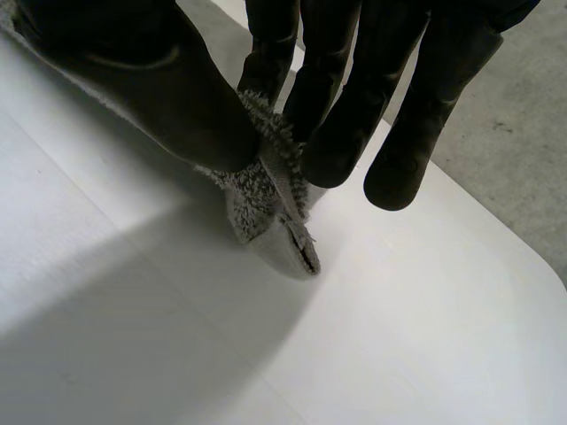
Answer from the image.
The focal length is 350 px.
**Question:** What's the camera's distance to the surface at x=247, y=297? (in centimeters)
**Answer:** 18

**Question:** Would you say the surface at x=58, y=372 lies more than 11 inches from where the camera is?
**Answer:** Nope

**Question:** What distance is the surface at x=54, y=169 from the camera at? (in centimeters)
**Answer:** 17

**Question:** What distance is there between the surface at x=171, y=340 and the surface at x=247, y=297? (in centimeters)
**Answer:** 5

